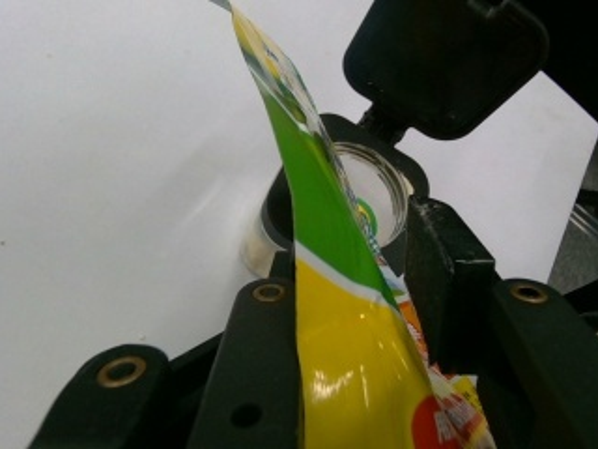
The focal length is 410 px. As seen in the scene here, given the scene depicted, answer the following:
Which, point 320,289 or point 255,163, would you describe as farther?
point 255,163

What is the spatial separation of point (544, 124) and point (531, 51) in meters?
0.26

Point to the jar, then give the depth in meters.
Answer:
[384, 184], 0.212 meters

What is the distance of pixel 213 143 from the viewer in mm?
273

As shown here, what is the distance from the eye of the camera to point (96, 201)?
0.24 m

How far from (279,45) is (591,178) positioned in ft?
4.50

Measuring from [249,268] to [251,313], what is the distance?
0.18 meters

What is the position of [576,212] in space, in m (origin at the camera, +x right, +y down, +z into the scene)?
(0.921, -0.040, 1.267)

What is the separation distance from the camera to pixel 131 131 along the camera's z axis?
25.9cm

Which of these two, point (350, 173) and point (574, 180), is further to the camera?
point (574, 180)

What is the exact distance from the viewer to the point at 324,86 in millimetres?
313

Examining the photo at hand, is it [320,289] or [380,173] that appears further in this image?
[380,173]

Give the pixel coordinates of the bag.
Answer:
(348, 373)

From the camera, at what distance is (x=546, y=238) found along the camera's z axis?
1.083 ft

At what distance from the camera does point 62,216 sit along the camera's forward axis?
234 mm

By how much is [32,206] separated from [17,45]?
0.339 ft

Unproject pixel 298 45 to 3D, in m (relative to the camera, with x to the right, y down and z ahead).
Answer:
(0.000, -0.140, 0.318)

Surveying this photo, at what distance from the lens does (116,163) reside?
0.25m

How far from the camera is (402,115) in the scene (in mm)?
204
